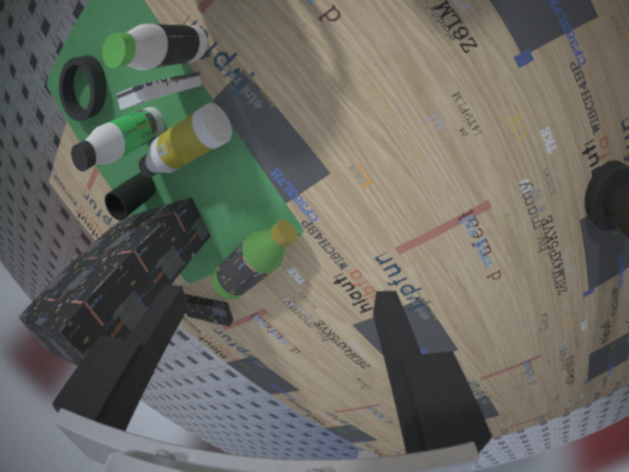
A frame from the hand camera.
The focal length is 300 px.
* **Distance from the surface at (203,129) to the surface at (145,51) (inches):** 3.9
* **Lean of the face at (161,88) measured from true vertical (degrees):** 0
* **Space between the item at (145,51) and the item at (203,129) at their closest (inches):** 2.1
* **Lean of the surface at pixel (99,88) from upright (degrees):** 1
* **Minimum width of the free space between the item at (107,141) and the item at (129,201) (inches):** 2.2
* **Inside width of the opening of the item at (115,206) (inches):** 1.6
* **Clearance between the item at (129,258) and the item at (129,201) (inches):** 0.7
